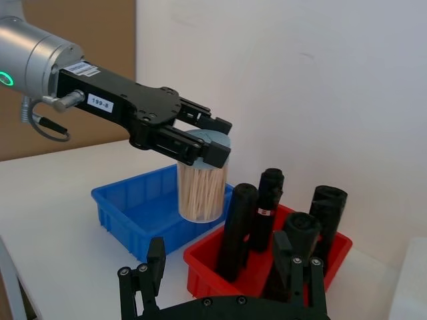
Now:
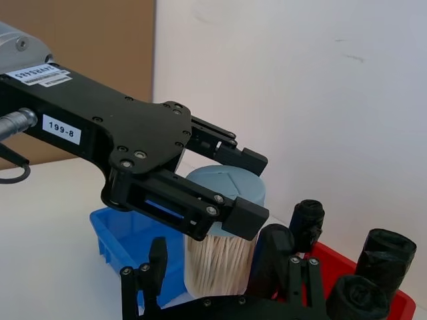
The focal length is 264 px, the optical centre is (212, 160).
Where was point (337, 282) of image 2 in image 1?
[287, 216]
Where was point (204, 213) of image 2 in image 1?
[192, 146]
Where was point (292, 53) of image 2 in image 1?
[258, 51]
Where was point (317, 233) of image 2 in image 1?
[279, 193]
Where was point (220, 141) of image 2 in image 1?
[200, 113]
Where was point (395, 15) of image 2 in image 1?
[334, 21]
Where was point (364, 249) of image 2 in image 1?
[312, 200]
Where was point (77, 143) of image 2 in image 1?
[110, 111]
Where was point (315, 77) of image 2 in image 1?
[278, 71]
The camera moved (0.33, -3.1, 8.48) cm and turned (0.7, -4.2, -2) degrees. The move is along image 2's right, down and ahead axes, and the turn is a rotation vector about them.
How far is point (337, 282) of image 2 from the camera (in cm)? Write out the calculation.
Same point in image 1: (287, 216)
Lens distortion: small
Without the rotation = (287, 216) rotated by (-0.7, 4.2, 2) degrees = (307, 224)
Disparity in y = 224 - 282 = -58 px
Pixels from centre = 224 - 160 = 64 px
Depth = (focal length * move down - pixels from centre * move ahead) / disparity = (264 * (-3.1) - 64 * 8.48) / (-58) = (-818.4 - 542.72) / (-58) = -1361.12 / (-58) = 23.5 cm
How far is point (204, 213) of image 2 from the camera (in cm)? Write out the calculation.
Same point in image 1: (192, 146)
Lens distortion: small
Without the rotation = (192, 146) rotated by (-0.7, 4.2, 2) degrees = (212, 149)
Disparity in y = 149 - 213 = -64 px
Pixels from centre = 149 - 160 = -11 px
Depth = (focal length * move down - pixels from centre * move ahead) / disparity = (264 * (-3.1) - (-11) * 8.48) / (-64) = (-818.4 - (-93.28)) / (-64) = -725.12 / (-64) = 11.3 cm
